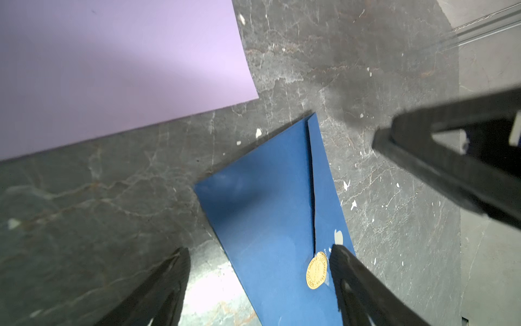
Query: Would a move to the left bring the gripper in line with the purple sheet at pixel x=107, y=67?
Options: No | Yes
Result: Yes
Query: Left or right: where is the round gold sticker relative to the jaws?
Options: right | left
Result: right
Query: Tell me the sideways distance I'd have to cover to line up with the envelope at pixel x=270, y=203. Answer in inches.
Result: Right 0.3 in
